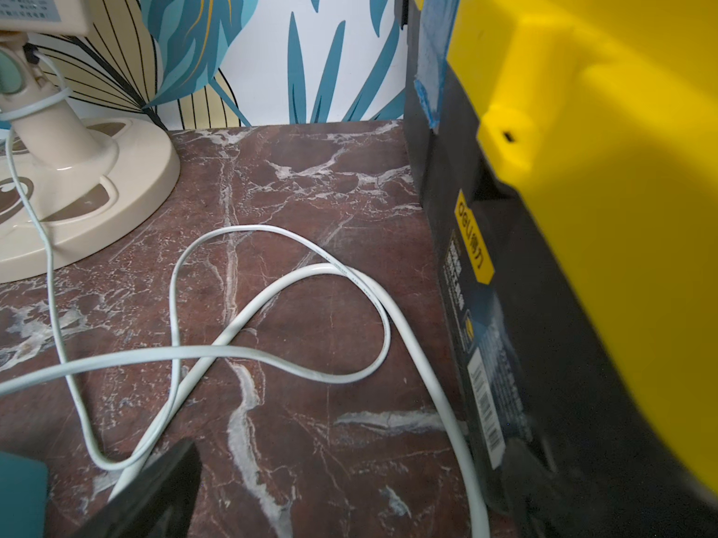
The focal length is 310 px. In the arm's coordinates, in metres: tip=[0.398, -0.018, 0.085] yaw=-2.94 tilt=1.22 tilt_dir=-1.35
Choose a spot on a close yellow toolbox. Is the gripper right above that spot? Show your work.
Close yellow toolbox: at (661, 242)
Spot straight below the gripper: (355, 503)
Offset right in the picture ≈ 0.052 m
Offset up in the picture ≈ 0.012 m
Picture right, in the arm's axes = (cos(yaw), sin(yaw)) = (cos(-2.94), sin(-2.94)) = (-0.980, -0.200)
Picture up, in the arm's axes = (-sin(yaw), cos(yaw)) = (0.200, -0.980)
Move = offset right × picture right + offset up × picture up = 0.052 × (-0.980, -0.200) + 0.012 × (0.200, -0.980) = (-0.049, -0.022) m
Target = tip + move = (0.398, -0.018) + (-0.049, -0.022) = (0.349, -0.040) m
Distance to move = √((-0.049)² + (-0.022)²) = 0.054 m
Lined up (within 0.02 m)? 0.054 ≥ 0.02, so no
